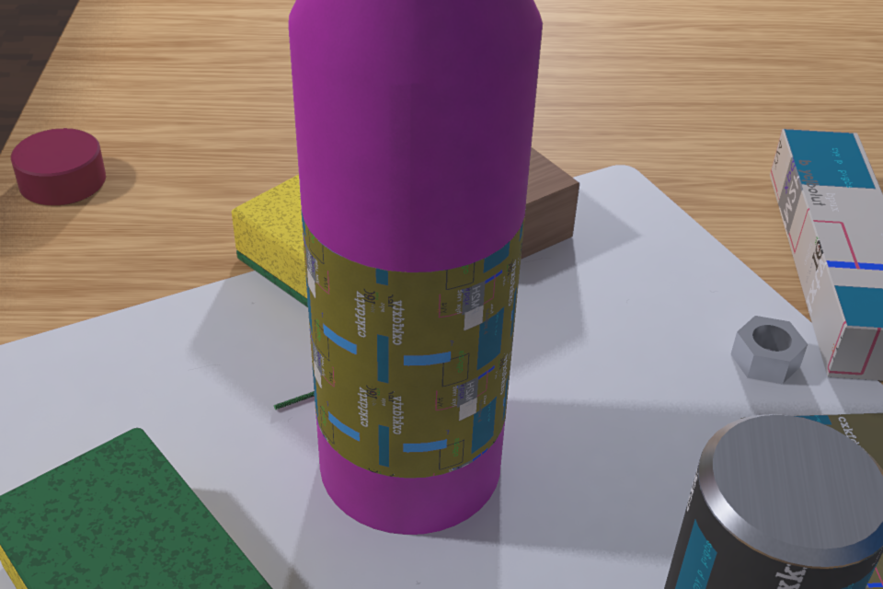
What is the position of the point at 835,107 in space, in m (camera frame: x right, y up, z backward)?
(0.289, 0.137, -0.795)

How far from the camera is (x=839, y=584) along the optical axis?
1.161 feet

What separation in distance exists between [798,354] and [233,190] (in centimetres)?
35.9

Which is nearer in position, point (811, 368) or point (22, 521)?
point (22, 521)

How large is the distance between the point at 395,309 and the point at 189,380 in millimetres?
199

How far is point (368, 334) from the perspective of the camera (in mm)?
417

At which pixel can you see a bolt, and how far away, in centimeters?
(294, 400), 55.2 centimeters

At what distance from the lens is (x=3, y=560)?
46.0cm

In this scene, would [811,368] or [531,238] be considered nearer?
[811,368]

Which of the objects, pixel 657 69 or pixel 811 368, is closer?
pixel 811 368

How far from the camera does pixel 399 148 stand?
359 millimetres

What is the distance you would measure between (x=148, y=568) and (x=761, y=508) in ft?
0.773

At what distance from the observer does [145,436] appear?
481 millimetres

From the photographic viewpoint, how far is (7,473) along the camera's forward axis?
0.515 m

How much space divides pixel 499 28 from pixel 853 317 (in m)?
0.302

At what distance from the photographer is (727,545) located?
14.16 inches

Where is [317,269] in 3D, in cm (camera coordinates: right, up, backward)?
(-4.8, 1.0, -41.7)

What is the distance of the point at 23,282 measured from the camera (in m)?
0.622

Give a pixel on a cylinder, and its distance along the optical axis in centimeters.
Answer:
(58, 167), 66.8 centimeters
